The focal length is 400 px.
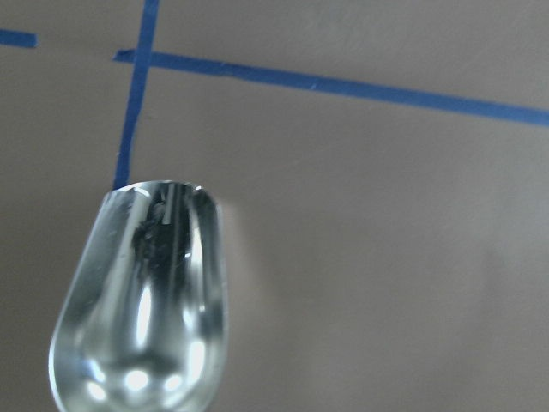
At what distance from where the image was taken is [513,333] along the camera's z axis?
10.29 inches

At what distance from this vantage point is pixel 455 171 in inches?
10.25

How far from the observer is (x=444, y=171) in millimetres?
260

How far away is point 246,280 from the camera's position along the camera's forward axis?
26.3 centimetres

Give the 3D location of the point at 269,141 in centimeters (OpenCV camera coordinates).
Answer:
(-0.4, -4.2, 26.2)

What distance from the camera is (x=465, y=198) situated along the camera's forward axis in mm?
261

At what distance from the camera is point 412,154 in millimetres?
261

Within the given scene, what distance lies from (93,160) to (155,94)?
0.06 m

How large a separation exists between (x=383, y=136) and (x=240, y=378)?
0.611ft

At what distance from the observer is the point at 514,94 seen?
259 millimetres

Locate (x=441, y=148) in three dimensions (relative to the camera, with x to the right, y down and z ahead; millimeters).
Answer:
(109, -37, 260)

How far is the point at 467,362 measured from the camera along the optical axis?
0.26 metres

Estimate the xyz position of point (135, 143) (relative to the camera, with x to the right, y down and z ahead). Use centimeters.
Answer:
(-9.3, -4.0, 26.3)

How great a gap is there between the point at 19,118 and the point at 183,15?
12.9 cm

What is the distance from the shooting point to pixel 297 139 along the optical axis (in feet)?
0.86

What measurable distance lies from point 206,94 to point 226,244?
0.10 m

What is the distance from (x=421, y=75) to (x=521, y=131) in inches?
2.97

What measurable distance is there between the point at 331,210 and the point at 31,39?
0.755ft
